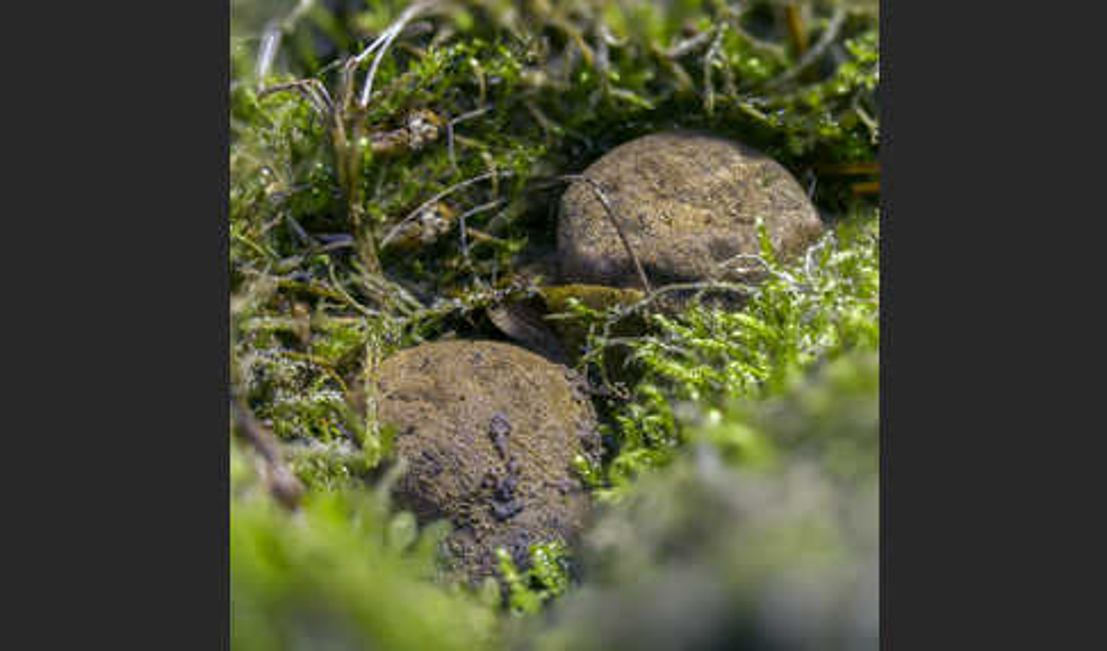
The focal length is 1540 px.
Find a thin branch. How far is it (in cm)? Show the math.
Location: (436, 199)
Edges: (381, 240), (511, 171)
Apparent size = √((511 - 381)² + (240 - 171)²) = 147 px
Real size ≈ 2.3 cm
Depth = focal length × real size / apparent size = 1540 × 2.3 / 147 = 24.1 cm
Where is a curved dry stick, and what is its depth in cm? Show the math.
Location: (616, 224)
Edges: (581, 174), (652, 290)
Apparent size = √((652 - 581)² + (290 - 174)²) = 136 px
Real size ≈ 2.1 cm
Depth = focal length × real size / apparent size = 1540 × 2.1 / 136 = 23.8 cm
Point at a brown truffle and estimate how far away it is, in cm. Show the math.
Location: (679, 212)
Edges: (559, 226), (805, 196)
Apparent size = √((805 - 559)² + (226 - 196)²) = 248 px
Real size ≈ 3.8 cm
Depth = focal length × real size / apparent size = 1540 × 3.8 / 248 = 23.6 cm
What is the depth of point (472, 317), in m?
0.241
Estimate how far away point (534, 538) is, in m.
0.215
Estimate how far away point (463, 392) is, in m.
0.221
